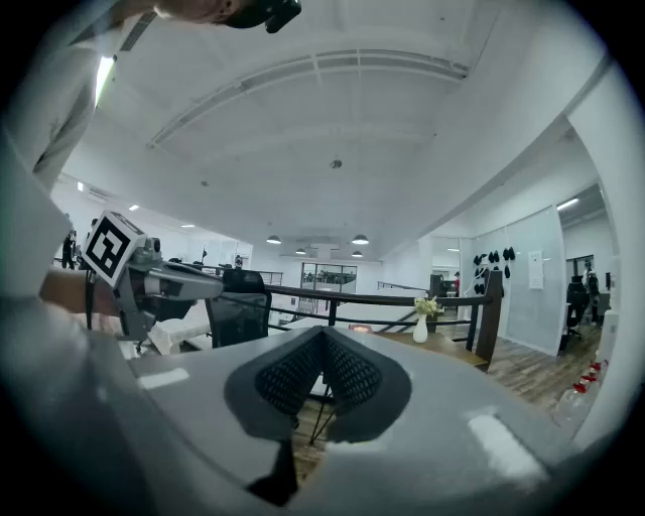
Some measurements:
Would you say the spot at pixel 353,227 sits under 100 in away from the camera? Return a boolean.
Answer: false
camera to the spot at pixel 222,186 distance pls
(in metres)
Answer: 3.612 m
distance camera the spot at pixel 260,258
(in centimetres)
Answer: 651.2 cm
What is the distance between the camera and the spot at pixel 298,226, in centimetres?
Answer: 555.9 cm
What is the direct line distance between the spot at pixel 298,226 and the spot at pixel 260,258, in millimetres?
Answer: 2469 mm
